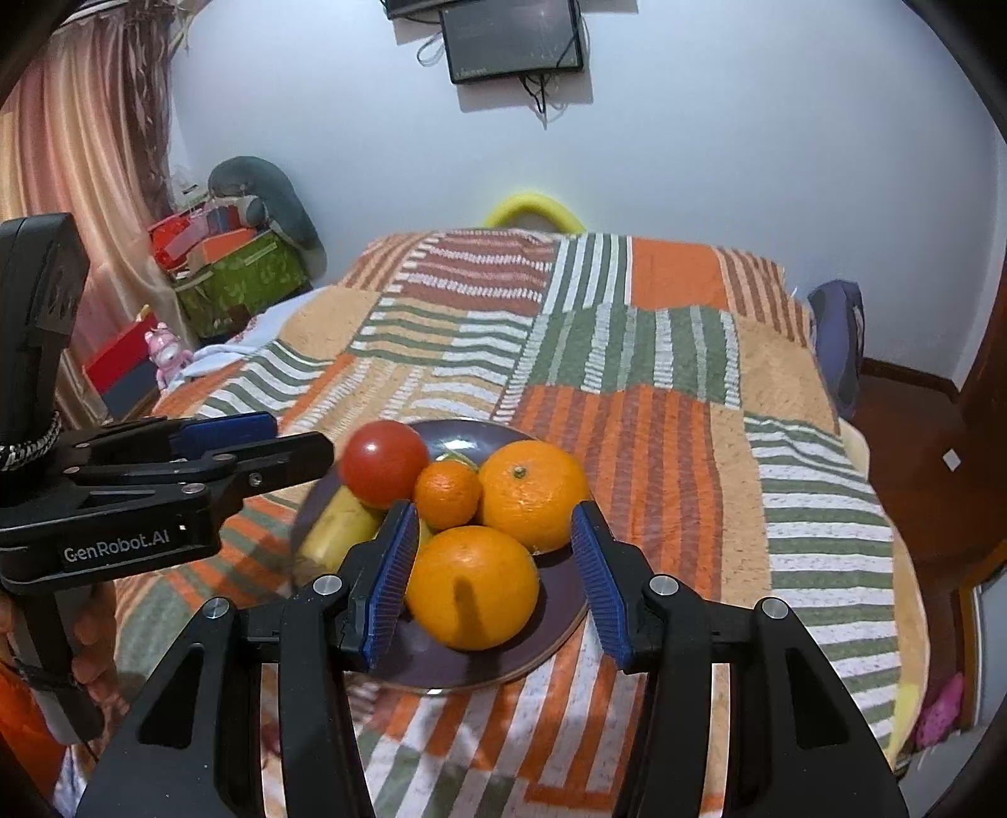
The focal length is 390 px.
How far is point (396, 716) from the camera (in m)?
0.15
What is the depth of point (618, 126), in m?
0.86
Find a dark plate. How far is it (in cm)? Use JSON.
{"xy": [417, 662], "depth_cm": 17.0}
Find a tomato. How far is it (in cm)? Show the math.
Position in the image: (386, 455)
Endpoints: (363, 502), (402, 423)
Apparent span = sqrt((402 - 363)^2 + (502 - 423)^2) = 88 px
Real span: about 4.7 cm
Distance from the camera = focal length * real span / apparent span = 390 * 4.7 / 88 = 20.8 cm
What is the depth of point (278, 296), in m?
1.37
